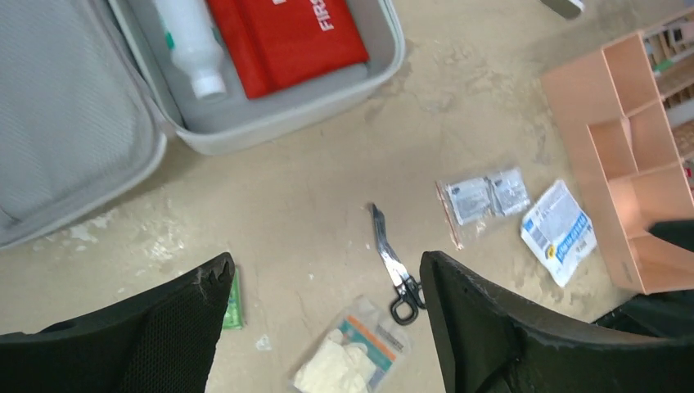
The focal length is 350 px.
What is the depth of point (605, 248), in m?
0.491
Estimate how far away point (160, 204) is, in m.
0.342
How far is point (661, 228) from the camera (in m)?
0.280
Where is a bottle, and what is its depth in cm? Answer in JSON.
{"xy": [196, 49], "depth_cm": 30.8}
